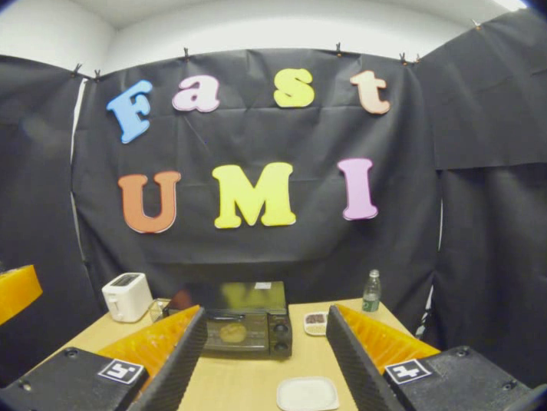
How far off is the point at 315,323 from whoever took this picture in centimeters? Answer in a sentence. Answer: The point at 315,323 sits about 74.7 cm away.
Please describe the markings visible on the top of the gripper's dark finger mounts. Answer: Each mount bears a square black-and-white fiducial marker.
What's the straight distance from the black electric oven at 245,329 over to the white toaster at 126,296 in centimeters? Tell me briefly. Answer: Best guess: 46.0 cm.
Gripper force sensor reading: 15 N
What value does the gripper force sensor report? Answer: 15 N
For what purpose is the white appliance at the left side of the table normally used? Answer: Toasting bread
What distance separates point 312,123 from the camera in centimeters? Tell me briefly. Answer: Somewhere near 109.9 cm.
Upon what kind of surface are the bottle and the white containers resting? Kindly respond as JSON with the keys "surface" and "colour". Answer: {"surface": "table", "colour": "light brown"}
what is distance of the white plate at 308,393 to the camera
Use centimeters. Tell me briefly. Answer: Somewhere near 41.4 cm.
